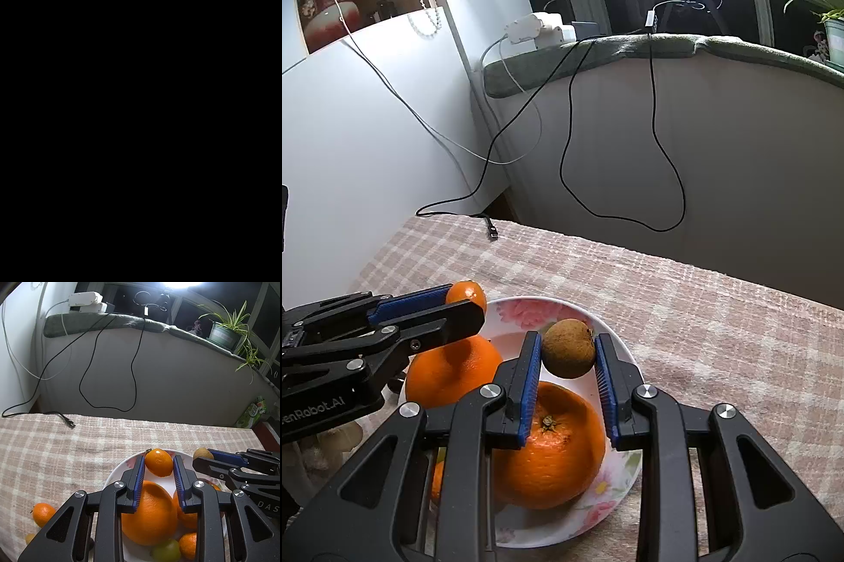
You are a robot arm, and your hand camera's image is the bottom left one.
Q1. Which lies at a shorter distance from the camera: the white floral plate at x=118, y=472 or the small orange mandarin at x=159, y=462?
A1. The small orange mandarin is the nearer one.

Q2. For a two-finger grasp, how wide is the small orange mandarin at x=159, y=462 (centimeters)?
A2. Looks like 2.8cm.

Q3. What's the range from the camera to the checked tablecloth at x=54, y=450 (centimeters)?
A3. 16.5cm.

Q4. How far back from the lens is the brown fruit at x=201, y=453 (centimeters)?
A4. I'd say 15.0cm.

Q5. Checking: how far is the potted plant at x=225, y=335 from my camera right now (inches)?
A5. Looks like 17.4in.

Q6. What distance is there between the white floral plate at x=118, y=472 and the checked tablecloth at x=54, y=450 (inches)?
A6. Just about 4.8in.

